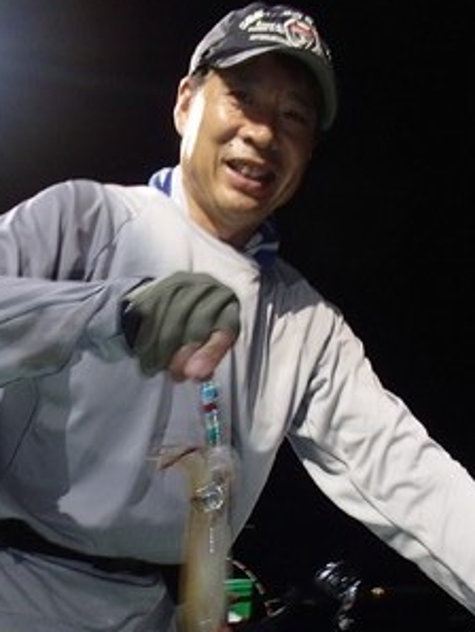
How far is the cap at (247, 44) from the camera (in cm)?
98.5
